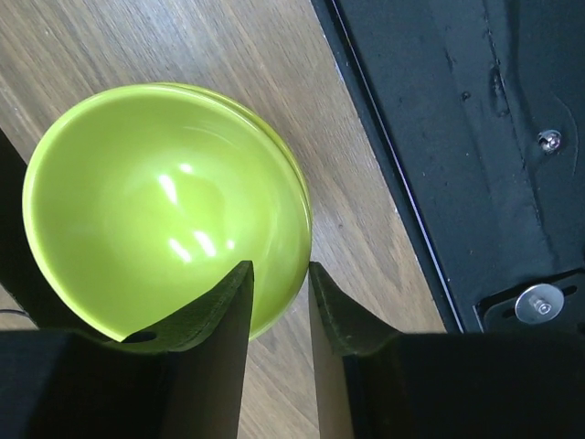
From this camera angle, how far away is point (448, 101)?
0.611 ft

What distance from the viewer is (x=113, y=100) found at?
12.3cm

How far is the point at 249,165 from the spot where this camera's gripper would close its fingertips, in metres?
0.047

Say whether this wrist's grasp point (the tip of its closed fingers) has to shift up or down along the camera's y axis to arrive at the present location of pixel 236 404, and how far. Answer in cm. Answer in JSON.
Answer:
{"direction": "down", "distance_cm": 3.4}

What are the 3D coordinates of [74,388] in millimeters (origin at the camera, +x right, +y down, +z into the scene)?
(-22, 16, 35)

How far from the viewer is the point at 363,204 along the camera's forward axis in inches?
8.12

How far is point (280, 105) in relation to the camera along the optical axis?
18.7cm

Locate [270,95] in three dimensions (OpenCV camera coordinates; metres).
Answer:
(-0.013, -0.067, 0.185)

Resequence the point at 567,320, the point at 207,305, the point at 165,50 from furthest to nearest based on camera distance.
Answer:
1. the point at 567,320
2. the point at 165,50
3. the point at 207,305

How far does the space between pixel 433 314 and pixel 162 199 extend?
18.0 cm

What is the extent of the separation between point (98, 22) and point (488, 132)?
207mm

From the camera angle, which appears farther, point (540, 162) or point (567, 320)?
point (567, 320)

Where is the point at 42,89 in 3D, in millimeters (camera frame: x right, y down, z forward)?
(-131, -70, 183)

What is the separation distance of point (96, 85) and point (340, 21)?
128mm

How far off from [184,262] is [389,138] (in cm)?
12.6

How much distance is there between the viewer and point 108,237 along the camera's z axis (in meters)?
0.165

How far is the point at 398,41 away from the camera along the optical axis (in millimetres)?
176

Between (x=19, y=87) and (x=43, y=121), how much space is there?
1.9 centimetres

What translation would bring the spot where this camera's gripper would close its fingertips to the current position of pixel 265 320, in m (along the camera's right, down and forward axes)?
(-0.006, 0.022, 0.001)

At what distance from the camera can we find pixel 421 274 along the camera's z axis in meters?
0.222

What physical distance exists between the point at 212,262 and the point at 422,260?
127 millimetres

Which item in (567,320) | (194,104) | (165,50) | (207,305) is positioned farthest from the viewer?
(567,320)

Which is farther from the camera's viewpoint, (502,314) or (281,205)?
(502,314)

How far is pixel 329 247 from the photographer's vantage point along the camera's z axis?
0.708 feet

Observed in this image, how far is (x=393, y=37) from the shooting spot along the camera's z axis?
17.6cm

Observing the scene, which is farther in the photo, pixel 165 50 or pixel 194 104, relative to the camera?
pixel 165 50

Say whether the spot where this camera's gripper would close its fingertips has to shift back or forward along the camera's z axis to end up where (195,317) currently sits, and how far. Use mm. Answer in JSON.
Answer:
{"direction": "back", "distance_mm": 62}
